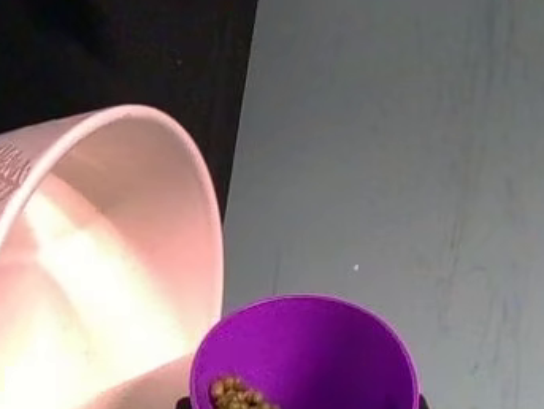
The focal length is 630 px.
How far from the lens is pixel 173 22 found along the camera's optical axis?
339 mm

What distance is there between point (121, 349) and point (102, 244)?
0.04 meters

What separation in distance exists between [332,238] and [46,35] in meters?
0.51

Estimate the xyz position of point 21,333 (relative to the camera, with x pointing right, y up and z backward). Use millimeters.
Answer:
(-92, -48, -228)

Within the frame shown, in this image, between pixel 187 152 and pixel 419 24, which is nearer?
pixel 187 152

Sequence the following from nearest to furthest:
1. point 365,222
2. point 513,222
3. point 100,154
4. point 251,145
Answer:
point 100,154
point 513,222
point 365,222
point 251,145

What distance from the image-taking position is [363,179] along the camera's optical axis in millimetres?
717

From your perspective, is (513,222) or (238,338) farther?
(513,222)

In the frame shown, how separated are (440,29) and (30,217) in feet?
1.99

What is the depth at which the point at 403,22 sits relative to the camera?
732 mm

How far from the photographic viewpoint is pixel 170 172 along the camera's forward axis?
21.2 cm

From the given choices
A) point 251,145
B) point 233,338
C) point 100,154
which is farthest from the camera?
point 251,145

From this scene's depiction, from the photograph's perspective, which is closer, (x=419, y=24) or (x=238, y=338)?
(x=238, y=338)

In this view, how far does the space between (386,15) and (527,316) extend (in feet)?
1.23

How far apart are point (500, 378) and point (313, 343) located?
552 millimetres

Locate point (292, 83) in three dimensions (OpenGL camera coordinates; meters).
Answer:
(0.025, 0.148, -0.759)

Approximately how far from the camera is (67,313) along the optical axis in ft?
0.78

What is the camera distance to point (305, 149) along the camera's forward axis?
743mm

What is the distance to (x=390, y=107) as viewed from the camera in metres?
0.72

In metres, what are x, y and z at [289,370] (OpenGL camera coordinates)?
(0.005, -0.044, -0.166)

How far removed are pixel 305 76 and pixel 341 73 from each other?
45mm

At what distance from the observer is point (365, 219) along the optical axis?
2.329 ft

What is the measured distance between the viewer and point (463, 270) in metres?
0.67
